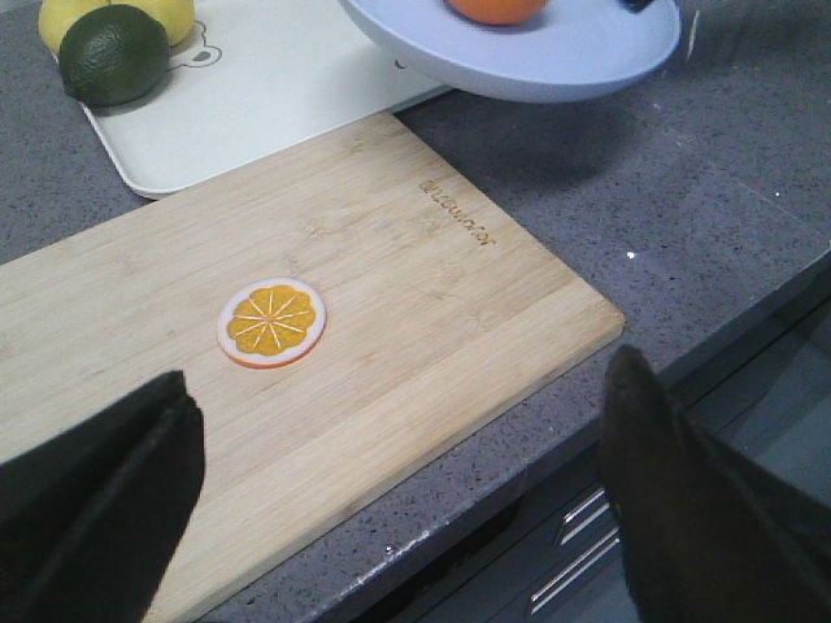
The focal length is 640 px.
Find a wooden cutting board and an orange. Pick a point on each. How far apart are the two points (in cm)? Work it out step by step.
Wooden cutting board: at (457, 314), depth ≈ 34.7 cm
Orange: at (273, 321), depth ≈ 34.1 cm
Offset in the image plane ≈ 9.9 cm
Depth offset = 34.7 - 34.1 = 0.6 cm
Distance = √(offset in the image plane² + depth offset²) = √(9.9² + 0.6²) = 9.9 cm
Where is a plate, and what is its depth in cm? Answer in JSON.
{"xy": [584, 48], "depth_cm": 41.8}
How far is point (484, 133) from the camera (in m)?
0.464
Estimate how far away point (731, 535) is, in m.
0.075
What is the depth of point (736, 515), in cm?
7.4
